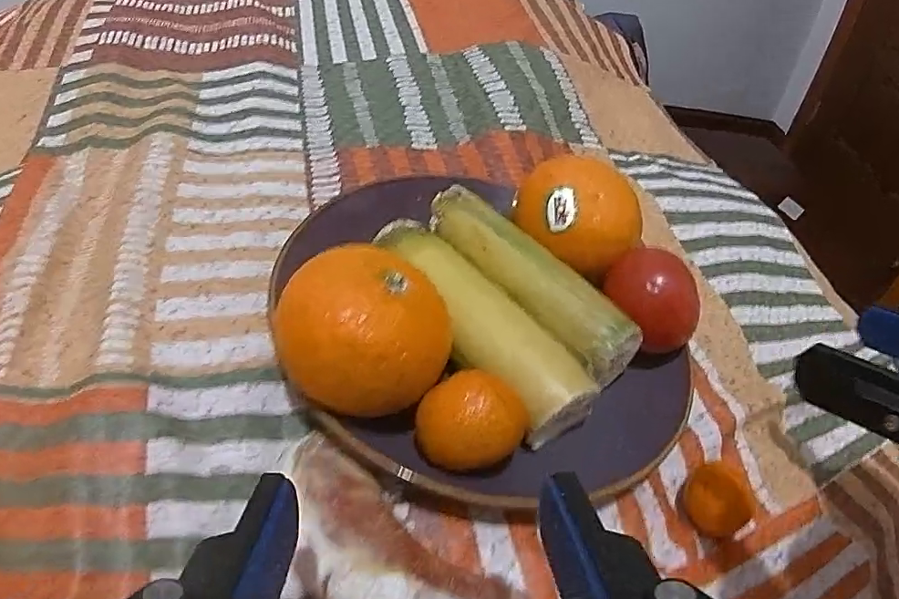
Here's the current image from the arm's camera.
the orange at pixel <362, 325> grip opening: 5.9 cm
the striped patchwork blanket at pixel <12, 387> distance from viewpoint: 18.8 cm
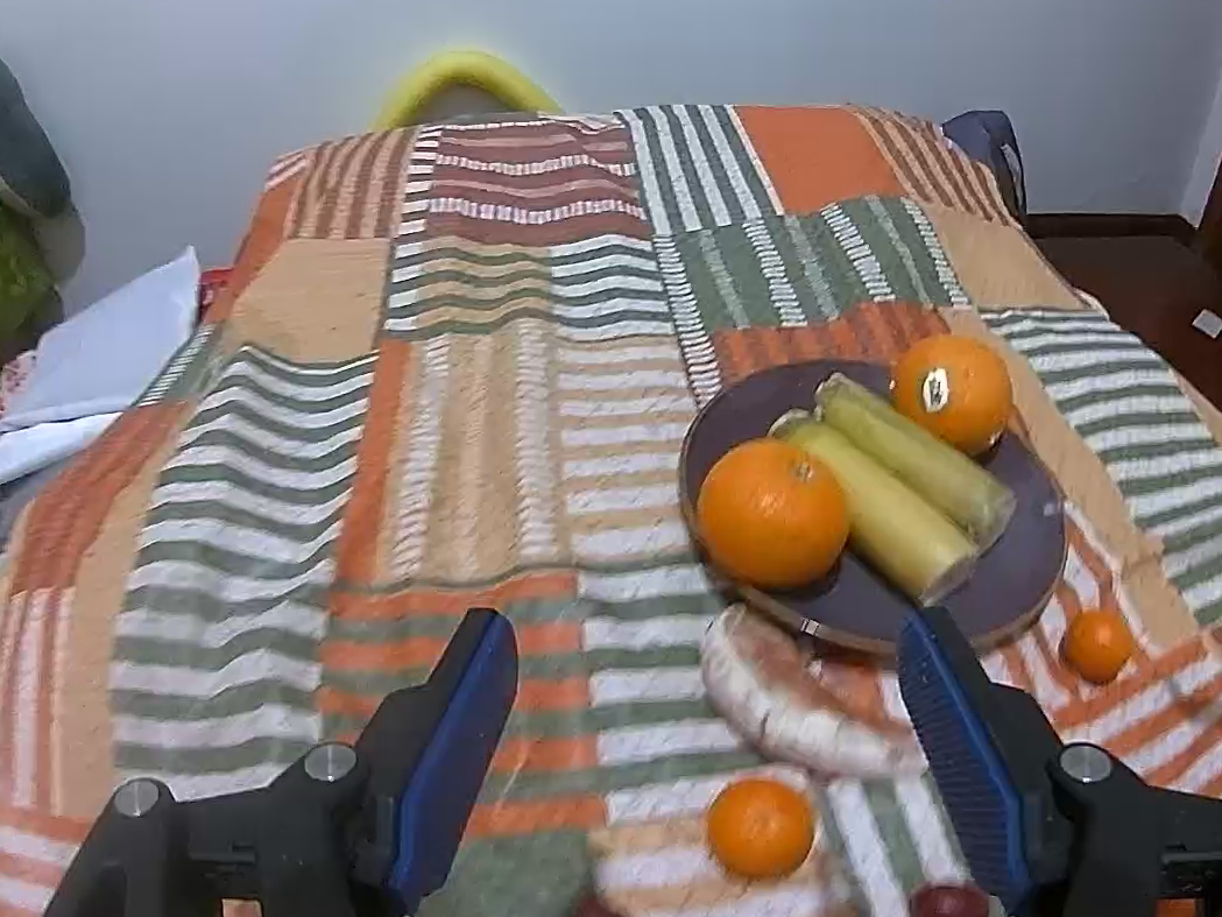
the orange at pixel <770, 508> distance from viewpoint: 27.2 cm
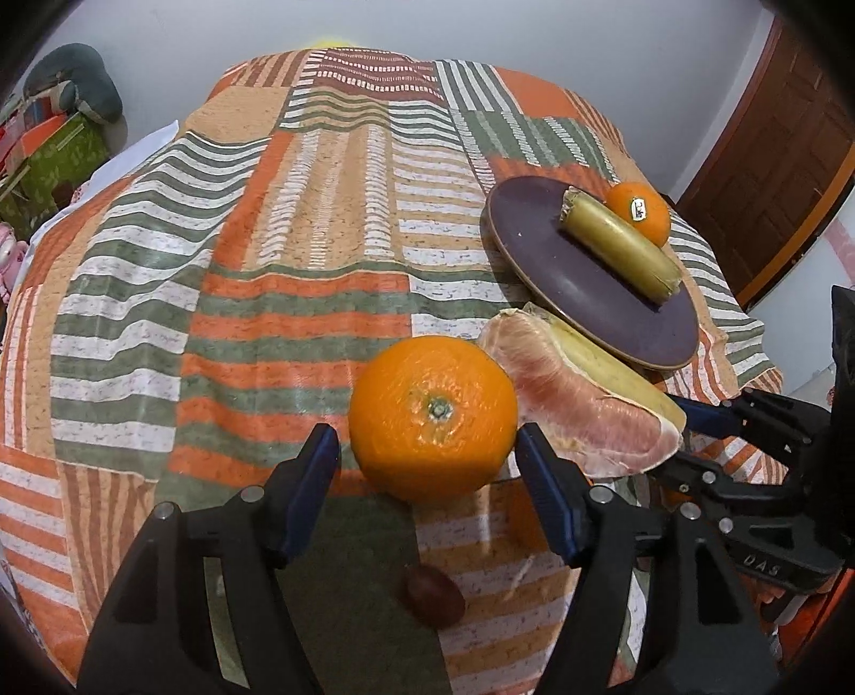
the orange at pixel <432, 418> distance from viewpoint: 9.8 cm
